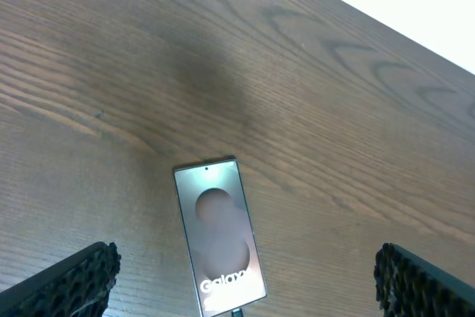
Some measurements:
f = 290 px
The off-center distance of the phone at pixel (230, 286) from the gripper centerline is 0.018 meters to the left.
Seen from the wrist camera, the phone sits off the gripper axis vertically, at 0.192 meters down.
